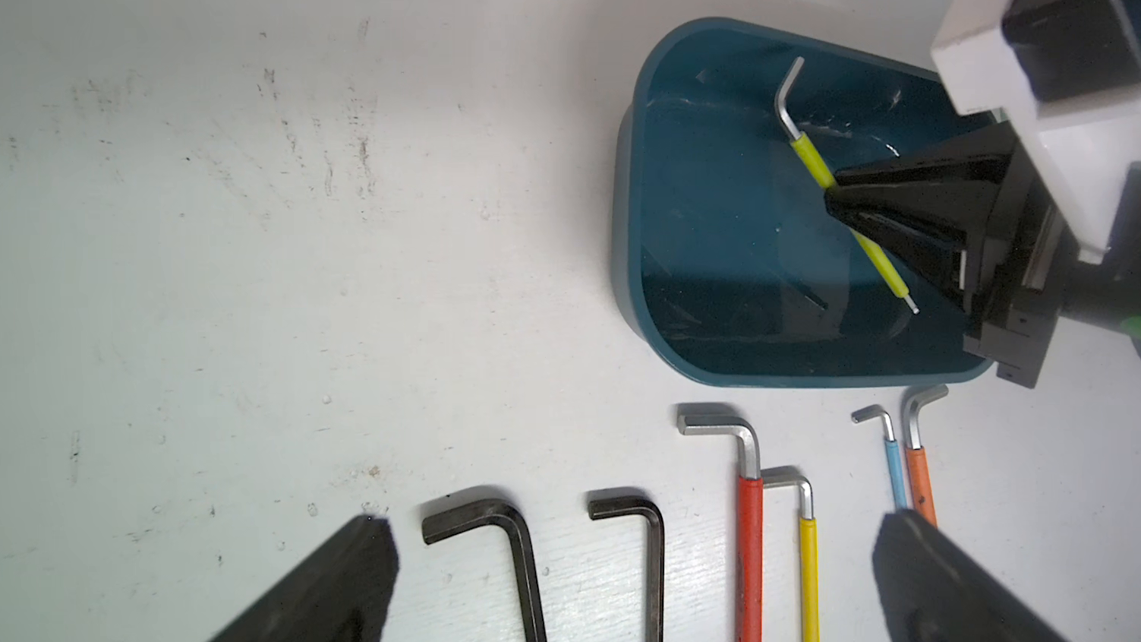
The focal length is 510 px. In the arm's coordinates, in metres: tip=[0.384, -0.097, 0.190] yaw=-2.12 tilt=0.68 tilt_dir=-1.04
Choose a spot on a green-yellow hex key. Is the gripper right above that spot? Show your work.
Green-yellow hex key: pixel (801, 140)
Spot straight below the gripper: (513, 392)
Offset right in the image ≈ 0.141 m
Offset up in the image ≈ 0.122 m
Image right, in the arm's axes = (cos(yaw), sin(yaw)) = (cos(-2.12), sin(-2.12)) = (-0.522, -0.853)
Image up, in the arm's axes = (-sin(yaw), cos(yaw)) = (0.853, -0.522)
Move = offset right × image right + offset up × image up = 0.141 × (-0.522, -0.853) + 0.122 × (0.853, -0.522) = (0.030, -0.184) m
New position = tip + move = (0.384, -0.097) + (0.030, -0.184) = (0.414, -0.281) m
Length of the move = √(0.030² + (-0.184)²) = 0.186 m
Lined up (within 0.02 m)? 0.186 ≥ 0.02, so no
